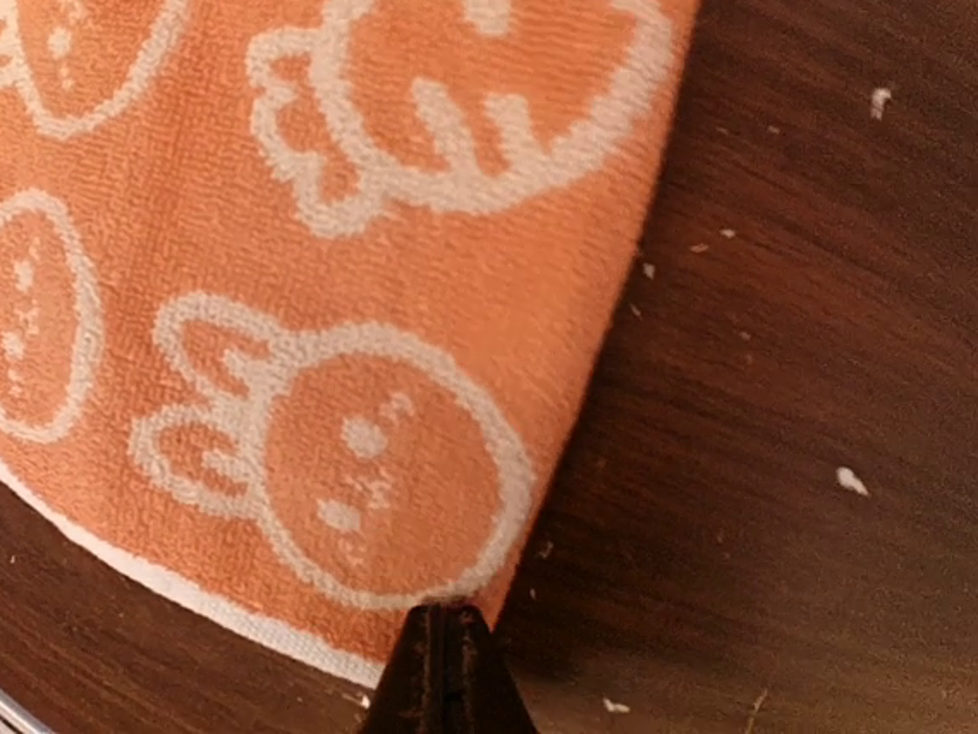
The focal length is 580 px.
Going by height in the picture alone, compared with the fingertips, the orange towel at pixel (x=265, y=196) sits higher.
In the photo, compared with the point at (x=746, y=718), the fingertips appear higher.
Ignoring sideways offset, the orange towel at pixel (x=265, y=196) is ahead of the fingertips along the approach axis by 2.0 cm.
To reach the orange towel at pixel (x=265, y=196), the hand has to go left.
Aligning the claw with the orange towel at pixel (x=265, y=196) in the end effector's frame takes 2.7 cm to the left and 7.0 cm up.
